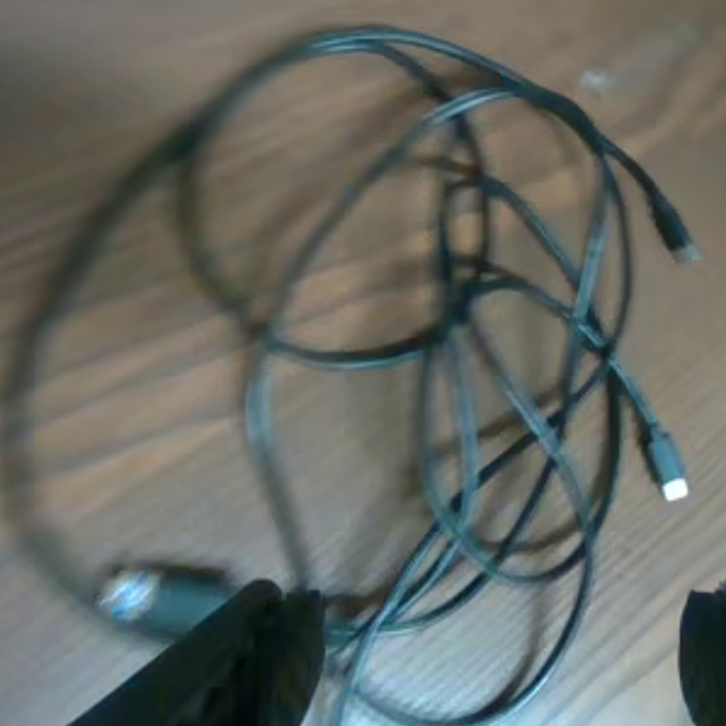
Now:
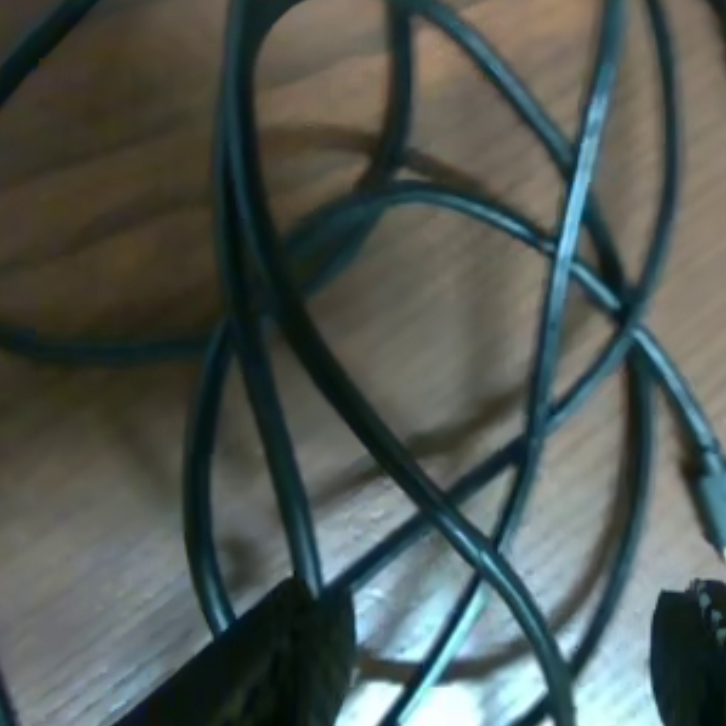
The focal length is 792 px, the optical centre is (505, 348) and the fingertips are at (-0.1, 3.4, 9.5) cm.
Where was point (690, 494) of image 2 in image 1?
[643, 454]
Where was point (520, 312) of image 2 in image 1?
[551, 350]
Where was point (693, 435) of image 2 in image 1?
[643, 420]
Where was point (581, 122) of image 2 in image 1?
[582, 250]
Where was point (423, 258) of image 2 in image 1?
[501, 320]
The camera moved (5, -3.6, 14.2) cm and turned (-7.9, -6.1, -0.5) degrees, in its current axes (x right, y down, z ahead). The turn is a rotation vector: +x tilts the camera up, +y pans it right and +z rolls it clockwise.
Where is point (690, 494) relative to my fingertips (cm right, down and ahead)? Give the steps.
In image 1: (643, 454)
Lens distortion: small
Without the rotation = (643, 454) rotated by (7.9, 6.1, 0.5) degrees = (730, 347)
Disparity in y = 347 - 494 = -147 px
Pixels from centre = 347 - 348 = -1 px
Depth = (focal length × move down - pixels from centre × move ahead) / disparity = (792 × (-3.6) - (-1) × 14.2) / (-147) = (-2851.2 - (-14.2)) / (-147) = -2837 / (-147) = 19.3 cm
Right of the camera = (x - centre x) × depth / focal length = (690 - 505) × 19.3 / 792 = 4.5 cm
Down from the camera = (y - centre y) × depth / focal length = (494 - 348) × 19.3 / 792 = 3.6 cm
Offset = (right, down, depth) - fingertips = (4.5, 3.6, 19.3) - (-0.1, 3.4, 9.5) = (4.6, 0.2, 9.8) cm
Would the fingertips close on that exact spot? no
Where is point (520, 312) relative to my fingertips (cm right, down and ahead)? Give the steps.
In image 1: (551, 350)
Lens distortion: small
Without the rotation = (551, 350) rotated by (7.9, 6.1, 0.5) degrees = (638, 240)
Disparity in x = 638 - 520 = 118 px
Pixels from centre = 638 - 505 = 133 px
Depth = (focal length × move right - pixels from centre × move ahead) / disparity = (792 × 5 - 133 × 14.2) / 118 = (3960 - 1888.6) / 118 = 2071.4 / 118 = 17.6 cm
Right of the camera = (x - centre x) × depth / focal length = (520 - 505) × 17.6 / 792 = 0.3 cm
Down from the camera = (y - centre y) × depth / focal length = (312 - 348) × 17.6 / 792 = -0.8 cm
Offset = (right, down, depth) - fingertips = (0.3, -0.8, 17.6) - (-0.1, 3.4, 9.5) = (0.4, -4.2, 8.1) cm
Would the fingertips close on that exact spot? no
